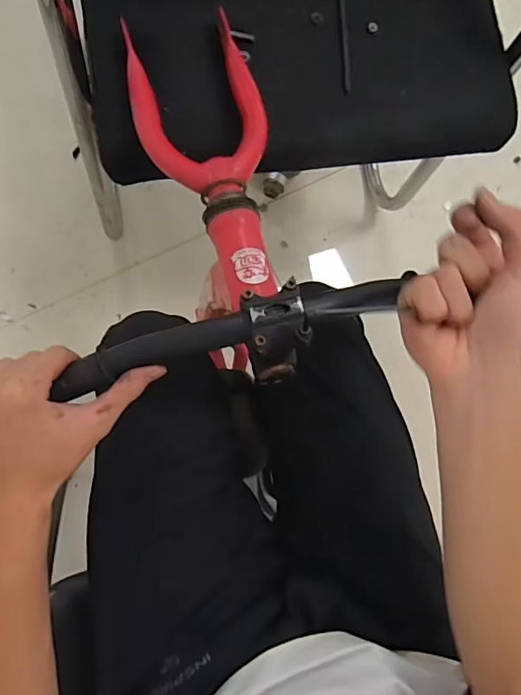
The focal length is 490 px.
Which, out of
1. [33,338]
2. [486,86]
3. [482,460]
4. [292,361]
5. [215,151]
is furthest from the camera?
[33,338]

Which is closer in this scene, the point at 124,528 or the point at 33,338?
the point at 124,528

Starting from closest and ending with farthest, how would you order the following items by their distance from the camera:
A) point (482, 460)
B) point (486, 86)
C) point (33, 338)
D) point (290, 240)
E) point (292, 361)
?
point (482, 460) < point (292, 361) < point (486, 86) < point (33, 338) < point (290, 240)

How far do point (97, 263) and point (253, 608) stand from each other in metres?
0.684

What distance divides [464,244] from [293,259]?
2.258 feet

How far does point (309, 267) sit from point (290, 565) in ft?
2.136

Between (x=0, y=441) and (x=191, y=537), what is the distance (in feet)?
0.665

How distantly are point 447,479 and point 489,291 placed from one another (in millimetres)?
129

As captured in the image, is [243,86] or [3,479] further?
[243,86]

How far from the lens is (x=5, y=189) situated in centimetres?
92.7

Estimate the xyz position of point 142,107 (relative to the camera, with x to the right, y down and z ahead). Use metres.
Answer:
(-0.110, -0.223, 0.455)

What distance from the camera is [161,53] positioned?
0.501m

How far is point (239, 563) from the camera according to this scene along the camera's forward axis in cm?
44.8

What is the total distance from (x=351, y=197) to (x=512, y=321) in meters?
0.779

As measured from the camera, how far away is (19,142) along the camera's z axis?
3.032 ft

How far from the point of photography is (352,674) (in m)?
0.370

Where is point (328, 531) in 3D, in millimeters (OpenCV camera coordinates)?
(62, 170, 453)

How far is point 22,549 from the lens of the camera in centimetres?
32.2

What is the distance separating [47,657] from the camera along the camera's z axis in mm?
330

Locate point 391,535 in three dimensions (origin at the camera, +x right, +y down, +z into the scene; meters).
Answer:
(0.117, 0.169, 0.442)

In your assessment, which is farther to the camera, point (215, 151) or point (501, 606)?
point (215, 151)

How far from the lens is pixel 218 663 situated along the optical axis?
0.409m

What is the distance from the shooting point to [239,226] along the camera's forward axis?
416mm
